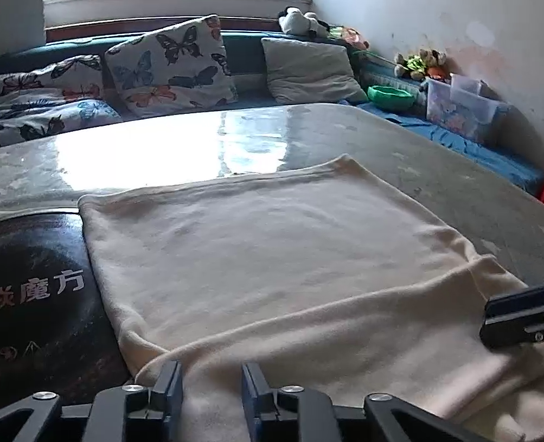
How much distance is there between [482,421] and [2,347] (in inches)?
10.35

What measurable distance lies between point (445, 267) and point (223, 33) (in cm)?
210.9

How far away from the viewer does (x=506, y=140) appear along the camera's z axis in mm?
1938

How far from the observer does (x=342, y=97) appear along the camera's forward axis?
7.255ft

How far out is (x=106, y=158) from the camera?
419mm

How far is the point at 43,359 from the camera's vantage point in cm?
17.9

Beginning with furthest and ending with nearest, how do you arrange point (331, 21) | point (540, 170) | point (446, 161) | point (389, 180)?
point (331, 21)
point (540, 170)
point (446, 161)
point (389, 180)

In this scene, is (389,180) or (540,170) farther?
(540,170)

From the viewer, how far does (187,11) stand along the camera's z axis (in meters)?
2.521

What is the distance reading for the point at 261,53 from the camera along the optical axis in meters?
2.198

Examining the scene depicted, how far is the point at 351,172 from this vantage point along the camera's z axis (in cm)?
42.7

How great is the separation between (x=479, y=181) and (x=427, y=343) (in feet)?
1.220

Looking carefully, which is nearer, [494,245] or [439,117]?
[494,245]

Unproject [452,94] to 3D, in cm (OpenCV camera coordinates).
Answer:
(96.9, -68.7, 191.5)

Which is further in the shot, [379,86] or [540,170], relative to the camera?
[379,86]

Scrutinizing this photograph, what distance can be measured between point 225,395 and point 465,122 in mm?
2116

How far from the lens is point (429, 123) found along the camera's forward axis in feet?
6.655

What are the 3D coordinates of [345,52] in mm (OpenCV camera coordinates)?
(486, -1068, 2372)

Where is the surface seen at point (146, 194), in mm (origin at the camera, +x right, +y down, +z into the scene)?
(-107, -24, 335)

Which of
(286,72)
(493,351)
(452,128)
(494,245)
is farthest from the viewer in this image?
(286,72)

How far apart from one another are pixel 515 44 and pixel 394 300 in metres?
2.226

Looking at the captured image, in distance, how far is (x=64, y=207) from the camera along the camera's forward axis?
0.320 m

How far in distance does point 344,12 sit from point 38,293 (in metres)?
3.062
